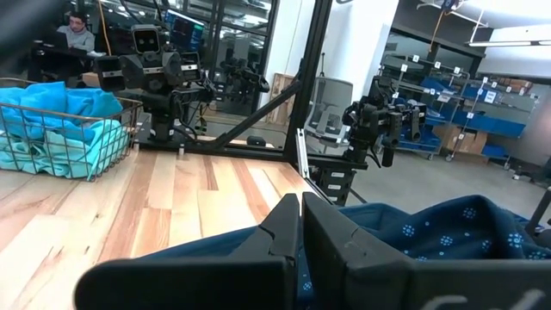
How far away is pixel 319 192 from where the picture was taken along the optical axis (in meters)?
0.684

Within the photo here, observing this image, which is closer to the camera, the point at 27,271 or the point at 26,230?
the point at 27,271

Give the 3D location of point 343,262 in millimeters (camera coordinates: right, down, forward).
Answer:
(14, 23, 61)

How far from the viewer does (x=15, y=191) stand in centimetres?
42.7

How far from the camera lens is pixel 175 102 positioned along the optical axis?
701mm

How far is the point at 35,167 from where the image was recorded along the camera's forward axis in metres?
0.477

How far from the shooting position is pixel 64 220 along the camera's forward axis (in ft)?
1.272

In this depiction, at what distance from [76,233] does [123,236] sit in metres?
0.058

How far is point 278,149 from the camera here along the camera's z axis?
0.887m

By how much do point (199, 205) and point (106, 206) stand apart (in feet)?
0.481

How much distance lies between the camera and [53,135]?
453 mm

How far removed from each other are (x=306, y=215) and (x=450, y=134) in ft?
18.999

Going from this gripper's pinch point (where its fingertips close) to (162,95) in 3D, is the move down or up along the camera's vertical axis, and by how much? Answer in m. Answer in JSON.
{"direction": "up", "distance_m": 0.172}

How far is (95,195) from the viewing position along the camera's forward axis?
466 millimetres

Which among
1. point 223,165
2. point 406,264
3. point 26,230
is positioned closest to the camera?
point 406,264

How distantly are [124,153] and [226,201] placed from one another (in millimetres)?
280

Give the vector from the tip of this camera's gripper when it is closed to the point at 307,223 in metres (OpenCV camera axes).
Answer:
(0.000, 0.002, -0.020)

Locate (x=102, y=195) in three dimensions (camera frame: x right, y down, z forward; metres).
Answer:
(-0.297, 0.063, 0.470)

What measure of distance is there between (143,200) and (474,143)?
5.891 m

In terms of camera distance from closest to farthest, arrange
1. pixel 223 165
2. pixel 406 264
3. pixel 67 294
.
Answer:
1. pixel 406 264
2. pixel 67 294
3. pixel 223 165

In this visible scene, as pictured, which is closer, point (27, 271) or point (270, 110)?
point (27, 271)

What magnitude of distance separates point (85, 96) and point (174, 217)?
1.026ft

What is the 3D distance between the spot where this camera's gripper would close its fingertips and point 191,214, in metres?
0.400

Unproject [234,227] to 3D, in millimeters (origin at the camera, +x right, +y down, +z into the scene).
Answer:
(-71, 116, 463)

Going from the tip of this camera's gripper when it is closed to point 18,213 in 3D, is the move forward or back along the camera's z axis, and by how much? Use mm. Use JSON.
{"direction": "forward", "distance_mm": 272}

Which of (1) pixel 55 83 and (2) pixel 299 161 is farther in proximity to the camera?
(2) pixel 299 161

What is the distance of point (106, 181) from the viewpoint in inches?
20.37
